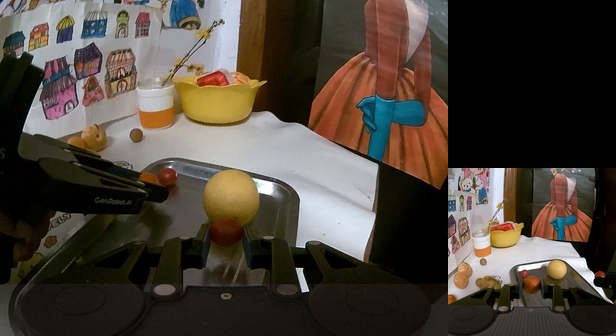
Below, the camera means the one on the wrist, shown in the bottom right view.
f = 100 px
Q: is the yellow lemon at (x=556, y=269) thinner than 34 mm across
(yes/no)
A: No.
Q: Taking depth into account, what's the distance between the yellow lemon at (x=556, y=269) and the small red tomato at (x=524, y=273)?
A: 96 mm.
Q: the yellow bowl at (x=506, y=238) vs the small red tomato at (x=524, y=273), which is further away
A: The yellow bowl.
